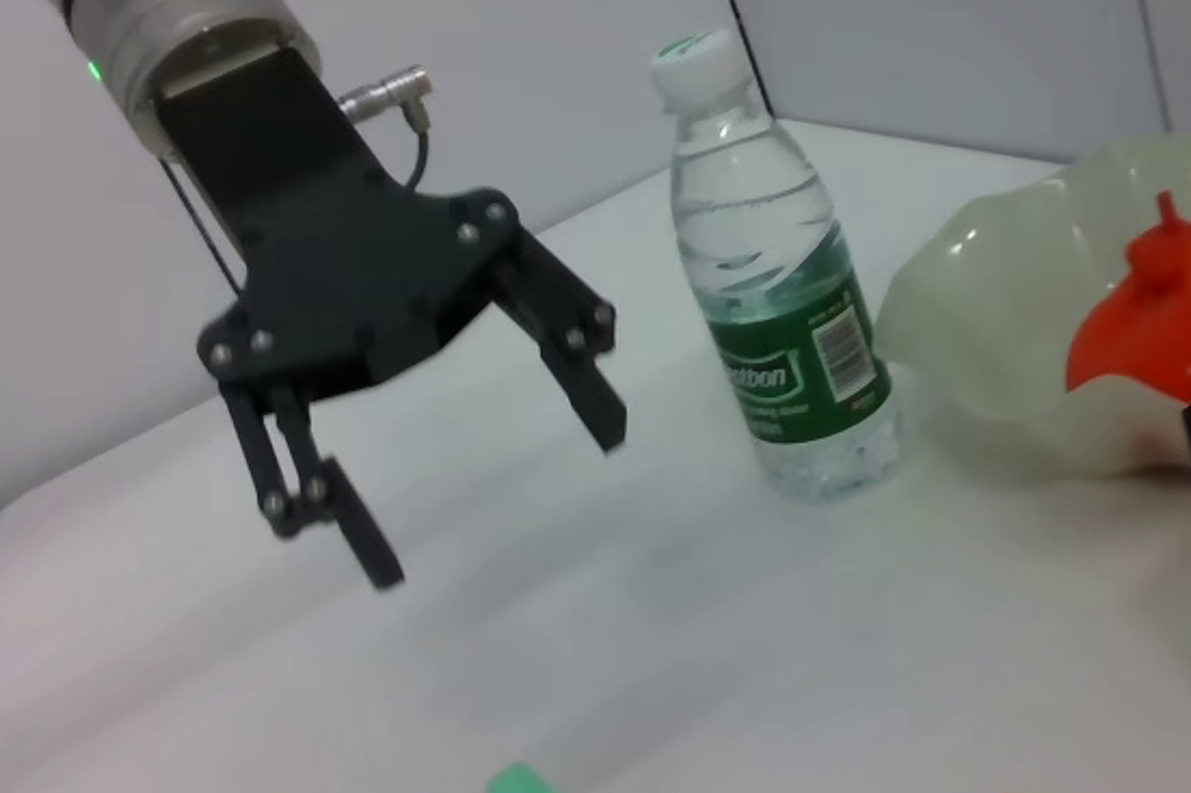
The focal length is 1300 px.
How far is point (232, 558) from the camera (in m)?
0.636
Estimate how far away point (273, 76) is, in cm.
37.5
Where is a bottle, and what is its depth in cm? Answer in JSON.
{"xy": [777, 277], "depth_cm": 45.9}
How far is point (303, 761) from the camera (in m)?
0.469
